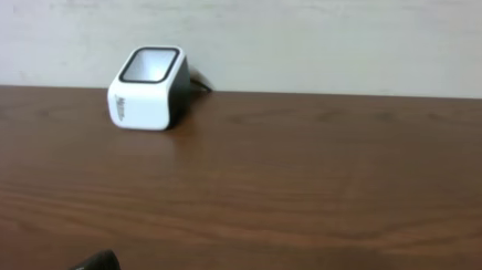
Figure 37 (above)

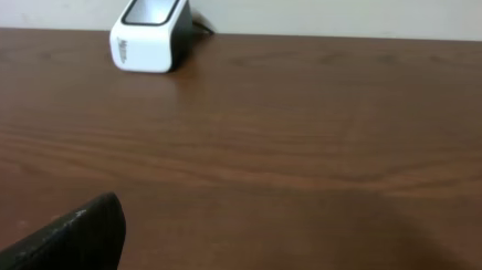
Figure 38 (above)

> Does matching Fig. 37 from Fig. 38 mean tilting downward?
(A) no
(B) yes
A
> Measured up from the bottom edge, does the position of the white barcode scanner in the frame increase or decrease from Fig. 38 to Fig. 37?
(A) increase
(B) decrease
B
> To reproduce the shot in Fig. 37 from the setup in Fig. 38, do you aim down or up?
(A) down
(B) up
B
